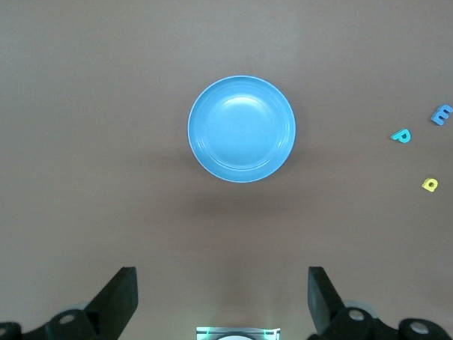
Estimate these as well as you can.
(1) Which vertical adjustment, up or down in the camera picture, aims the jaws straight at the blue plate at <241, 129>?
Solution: up
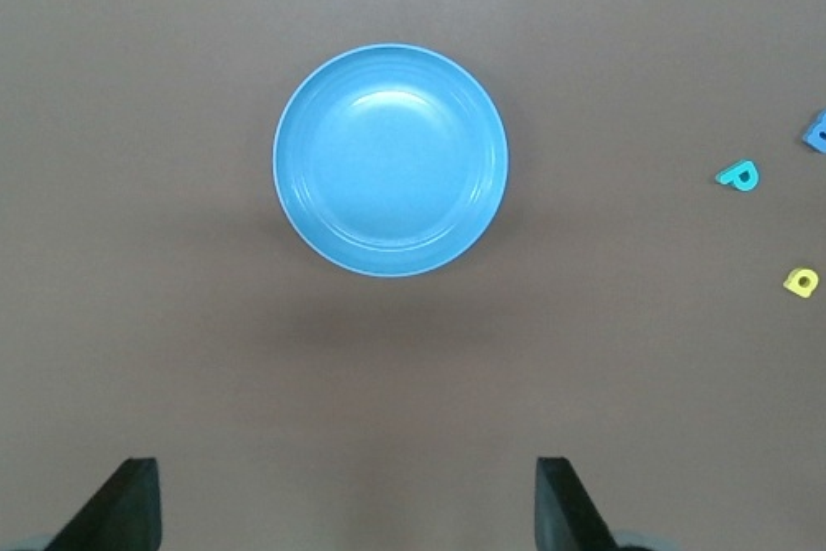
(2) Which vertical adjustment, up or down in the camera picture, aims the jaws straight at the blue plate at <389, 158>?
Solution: up
